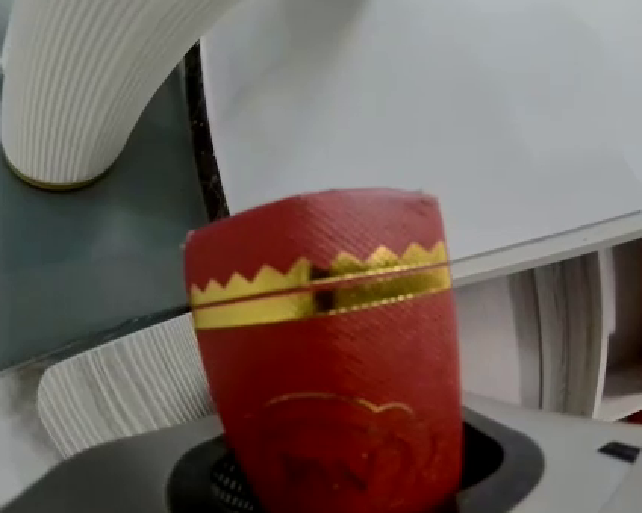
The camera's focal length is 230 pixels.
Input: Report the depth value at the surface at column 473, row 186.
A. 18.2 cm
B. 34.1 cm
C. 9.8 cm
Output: B.
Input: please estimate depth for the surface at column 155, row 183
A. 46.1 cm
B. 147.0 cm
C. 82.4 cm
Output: A.
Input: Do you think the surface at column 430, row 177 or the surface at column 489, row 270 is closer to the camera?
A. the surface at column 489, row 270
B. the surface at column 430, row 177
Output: A.
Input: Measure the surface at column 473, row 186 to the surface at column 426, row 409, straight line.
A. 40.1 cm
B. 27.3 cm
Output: A.
